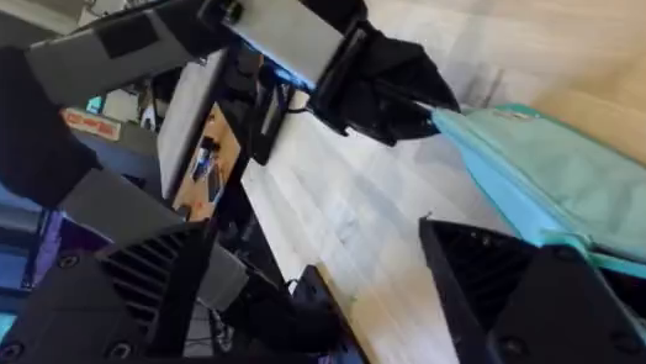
Between the bag @ 580,185 and pixel 99,167, the lens is nearest to the bag @ 580,185.
Pixel 58,47 and pixel 138,137 differ in depth, and the closer of them is pixel 58,47.
Pixel 404,306 is farther from the camera than pixel 603,133 by 13.1 cm.
From where the picture was taken, pixel 287,163 is about 83.8 cm away.
The estimated depth of pixel 80,91 from the camera is 39.7 cm.
